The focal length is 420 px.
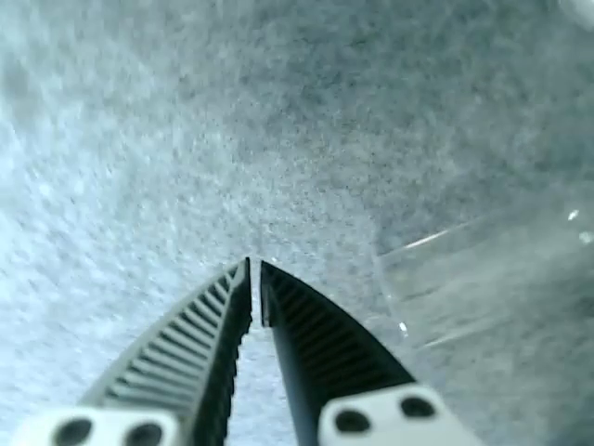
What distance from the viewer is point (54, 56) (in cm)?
19.9

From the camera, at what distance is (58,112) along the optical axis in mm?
206

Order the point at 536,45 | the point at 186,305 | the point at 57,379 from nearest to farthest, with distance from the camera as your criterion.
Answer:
the point at 186,305 < the point at 536,45 < the point at 57,379

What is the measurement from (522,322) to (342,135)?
0.13 metres

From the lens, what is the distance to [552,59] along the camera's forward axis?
18.3 cm

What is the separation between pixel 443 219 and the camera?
0.21 metres

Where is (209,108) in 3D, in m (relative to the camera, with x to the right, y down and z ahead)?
(-0.038, -0.053, 0.200)

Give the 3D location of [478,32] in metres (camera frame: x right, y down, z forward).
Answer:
(0.082, -0.081, 0.182)

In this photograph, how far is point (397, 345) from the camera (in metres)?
0.23

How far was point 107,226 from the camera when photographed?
0.730 ft

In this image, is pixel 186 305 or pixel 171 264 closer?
pixel 186 305

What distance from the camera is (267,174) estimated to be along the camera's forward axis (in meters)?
0.21

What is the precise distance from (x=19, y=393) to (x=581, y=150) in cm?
34.4

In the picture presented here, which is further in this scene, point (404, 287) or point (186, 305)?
point (404, 287)

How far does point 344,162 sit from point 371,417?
0.476 ft

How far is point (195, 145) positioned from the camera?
0.676ft

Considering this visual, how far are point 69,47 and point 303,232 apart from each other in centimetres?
14.1

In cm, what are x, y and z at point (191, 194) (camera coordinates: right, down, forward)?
(-4.9, -1.3, 21.3)

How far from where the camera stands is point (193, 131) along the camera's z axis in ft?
0.67

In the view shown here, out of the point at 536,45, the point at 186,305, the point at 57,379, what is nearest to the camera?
the point at 186,305

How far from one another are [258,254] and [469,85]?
12.8cm

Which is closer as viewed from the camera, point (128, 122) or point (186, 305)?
point (186, 305)

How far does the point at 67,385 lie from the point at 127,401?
0.22 metres
